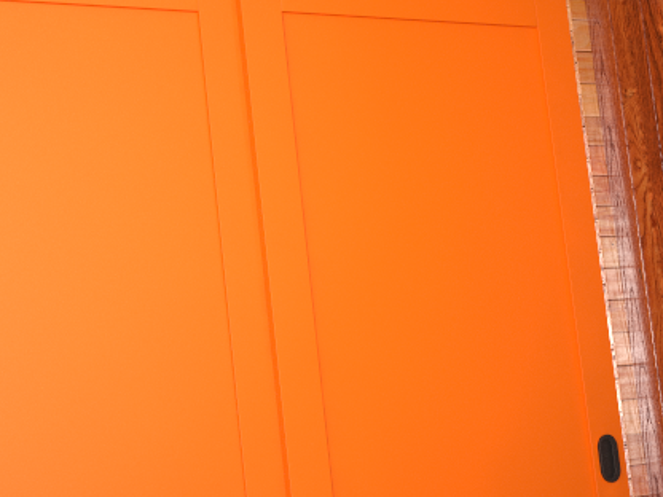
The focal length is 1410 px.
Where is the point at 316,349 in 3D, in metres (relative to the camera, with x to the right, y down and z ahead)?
(-0.03, 0.21, 3.00)

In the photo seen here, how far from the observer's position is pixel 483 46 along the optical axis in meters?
3.34

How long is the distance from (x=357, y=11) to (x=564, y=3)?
22.9 inches

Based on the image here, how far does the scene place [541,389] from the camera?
10.6 ft

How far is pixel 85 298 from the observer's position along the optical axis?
9.34 feet

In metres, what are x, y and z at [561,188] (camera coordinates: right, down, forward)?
(0.55, -0.14, 3.35)

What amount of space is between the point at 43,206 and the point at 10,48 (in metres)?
0.32

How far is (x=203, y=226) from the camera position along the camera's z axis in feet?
9.78

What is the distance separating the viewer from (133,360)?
9.39ft

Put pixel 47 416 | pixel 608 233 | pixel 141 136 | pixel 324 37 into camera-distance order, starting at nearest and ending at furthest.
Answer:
pixel 47 416
pixel 141 136
pixel 324 37
pixel 608 233

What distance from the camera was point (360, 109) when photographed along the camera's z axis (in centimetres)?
317

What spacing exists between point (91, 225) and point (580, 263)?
1.17 meters

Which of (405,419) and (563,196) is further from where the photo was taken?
(563,196)

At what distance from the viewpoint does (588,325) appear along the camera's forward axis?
3.31 meters

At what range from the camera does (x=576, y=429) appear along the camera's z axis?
10.7 feet

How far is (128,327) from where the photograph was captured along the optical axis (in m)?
2.87

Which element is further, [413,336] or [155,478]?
[413,336]

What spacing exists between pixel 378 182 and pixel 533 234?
417mm

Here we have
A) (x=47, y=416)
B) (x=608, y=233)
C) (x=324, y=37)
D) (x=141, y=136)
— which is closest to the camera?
(x=47, y=416)

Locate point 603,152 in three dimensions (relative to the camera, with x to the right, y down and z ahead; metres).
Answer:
(0.66, -0.24, 3.43)

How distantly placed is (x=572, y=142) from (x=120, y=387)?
1263 mm

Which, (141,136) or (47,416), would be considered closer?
(47,416)

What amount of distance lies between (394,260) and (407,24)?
557mm
